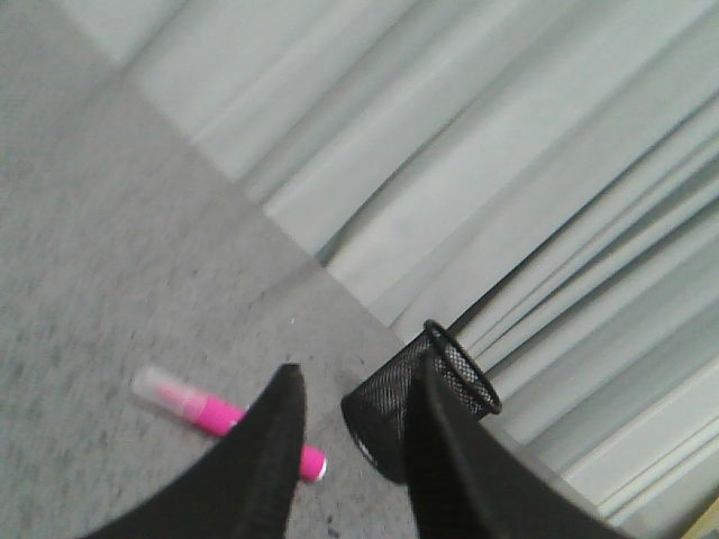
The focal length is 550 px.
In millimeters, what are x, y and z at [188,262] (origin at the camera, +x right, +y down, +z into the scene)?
(-122, 11, 395)

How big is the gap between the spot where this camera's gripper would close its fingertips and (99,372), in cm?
18.0

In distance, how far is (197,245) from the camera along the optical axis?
42.6 cm

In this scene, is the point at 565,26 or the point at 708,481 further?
the point at 708,481

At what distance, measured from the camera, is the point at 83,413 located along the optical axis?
22.8cm

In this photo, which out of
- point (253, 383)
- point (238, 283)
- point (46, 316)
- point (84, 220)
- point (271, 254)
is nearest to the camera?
point (46, 316)

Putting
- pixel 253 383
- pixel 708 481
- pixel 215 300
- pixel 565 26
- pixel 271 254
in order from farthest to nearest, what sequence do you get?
1. pixel 708 481
2. pixel 565 26
3. pixel 271 254
4. pixel 215 300
5. pixel 253 383

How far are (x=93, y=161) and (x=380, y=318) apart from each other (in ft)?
1.447

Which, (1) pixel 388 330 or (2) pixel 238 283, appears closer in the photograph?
(2) pixel 238 283

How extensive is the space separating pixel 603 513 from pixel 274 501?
1.163 metres

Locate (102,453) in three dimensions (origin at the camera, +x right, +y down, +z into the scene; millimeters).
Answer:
(-102, 82, 223)

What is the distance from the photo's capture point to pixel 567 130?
0.671m

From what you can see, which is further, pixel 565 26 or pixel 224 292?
pixel 565 26

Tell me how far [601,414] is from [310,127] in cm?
71.2

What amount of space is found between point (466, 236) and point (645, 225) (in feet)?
0.932

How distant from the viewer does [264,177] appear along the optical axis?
2.091 feet

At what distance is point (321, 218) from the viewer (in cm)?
65.3

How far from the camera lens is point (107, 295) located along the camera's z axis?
0.963ft

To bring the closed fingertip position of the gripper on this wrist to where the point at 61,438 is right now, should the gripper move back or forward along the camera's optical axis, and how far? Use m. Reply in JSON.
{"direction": "forward", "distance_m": 0.095}

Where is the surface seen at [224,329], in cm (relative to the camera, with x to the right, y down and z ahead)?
(-9.2, 5.6, 37.4)

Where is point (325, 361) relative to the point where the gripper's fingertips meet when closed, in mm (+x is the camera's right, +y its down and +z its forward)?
(-30, 67, 369)

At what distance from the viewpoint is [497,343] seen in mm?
850

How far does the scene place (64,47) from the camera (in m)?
0.456

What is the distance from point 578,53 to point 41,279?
0.606 meters

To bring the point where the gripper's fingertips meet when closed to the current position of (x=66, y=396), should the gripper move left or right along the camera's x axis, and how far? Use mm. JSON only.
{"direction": "left", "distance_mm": 118}

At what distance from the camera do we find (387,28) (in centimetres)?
57.4

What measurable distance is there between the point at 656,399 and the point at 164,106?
0.905m
